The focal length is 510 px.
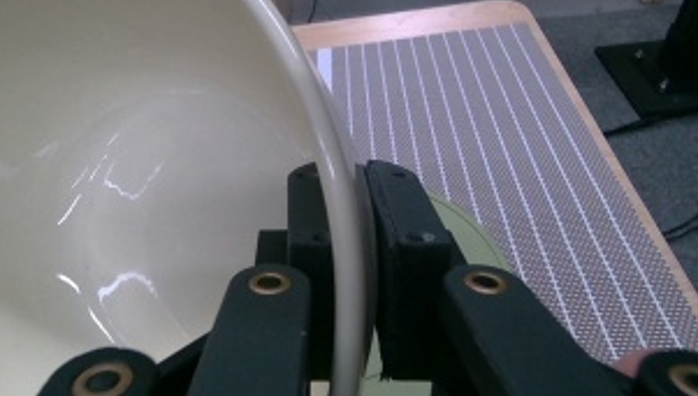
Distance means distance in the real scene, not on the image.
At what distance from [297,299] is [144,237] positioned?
0.118 metres

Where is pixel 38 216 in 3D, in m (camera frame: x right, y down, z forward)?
(-0.108, 0.007, 0.166)

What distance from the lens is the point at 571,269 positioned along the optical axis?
247mm

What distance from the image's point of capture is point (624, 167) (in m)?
1.184

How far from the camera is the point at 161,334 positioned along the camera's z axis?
0.168 m

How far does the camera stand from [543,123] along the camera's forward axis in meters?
0.317

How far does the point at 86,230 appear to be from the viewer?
16.9cm

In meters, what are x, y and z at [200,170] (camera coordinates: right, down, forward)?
(-0.049, -0.009, 0.162)

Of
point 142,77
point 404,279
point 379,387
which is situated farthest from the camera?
point 379,387

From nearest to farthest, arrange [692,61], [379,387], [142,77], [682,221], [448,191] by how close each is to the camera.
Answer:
[142,77] < [379,387] < [448,191] < [682,221] < [692,61]

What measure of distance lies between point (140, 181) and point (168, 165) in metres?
0.012

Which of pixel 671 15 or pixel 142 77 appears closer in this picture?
pixel 142 77

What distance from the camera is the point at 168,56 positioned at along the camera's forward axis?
148 mm

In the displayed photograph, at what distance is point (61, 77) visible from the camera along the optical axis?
0.512 ft

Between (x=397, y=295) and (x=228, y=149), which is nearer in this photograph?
(x=397, y=295)

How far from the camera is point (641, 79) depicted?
4.427 feet

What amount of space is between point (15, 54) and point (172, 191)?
0.065 meters

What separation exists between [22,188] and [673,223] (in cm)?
118.5

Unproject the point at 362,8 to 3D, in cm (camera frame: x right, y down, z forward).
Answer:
(4.7, -67.4, 176.3)

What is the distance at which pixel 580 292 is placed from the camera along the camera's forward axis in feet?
0.784

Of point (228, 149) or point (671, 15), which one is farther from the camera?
point (671, 15)

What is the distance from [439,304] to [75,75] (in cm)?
14.2

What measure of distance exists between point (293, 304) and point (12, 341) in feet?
0.473
